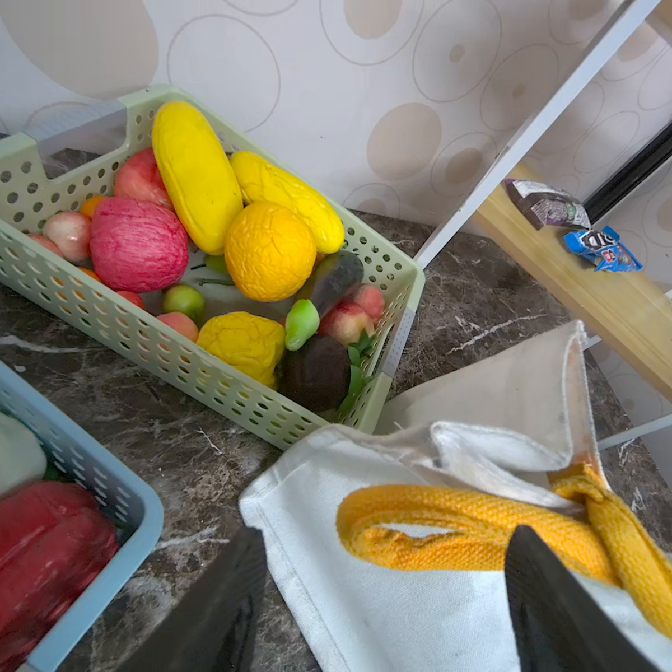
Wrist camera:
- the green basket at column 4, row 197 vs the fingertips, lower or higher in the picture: higher
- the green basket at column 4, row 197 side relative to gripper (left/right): left
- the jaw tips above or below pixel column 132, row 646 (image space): above
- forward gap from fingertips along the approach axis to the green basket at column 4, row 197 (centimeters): 20.3
